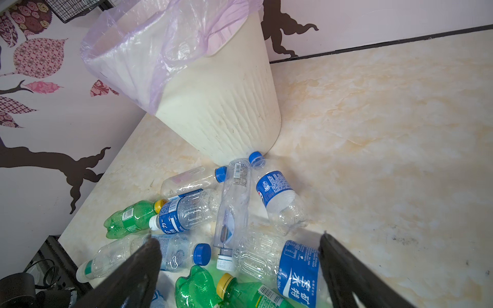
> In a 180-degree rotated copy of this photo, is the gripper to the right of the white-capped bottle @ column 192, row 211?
no
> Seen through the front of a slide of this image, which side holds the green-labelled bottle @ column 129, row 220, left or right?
left
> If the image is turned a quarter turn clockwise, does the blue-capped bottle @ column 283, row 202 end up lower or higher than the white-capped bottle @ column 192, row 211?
lower
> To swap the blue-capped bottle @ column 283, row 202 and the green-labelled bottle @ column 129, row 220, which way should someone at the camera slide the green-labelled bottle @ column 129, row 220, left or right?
right
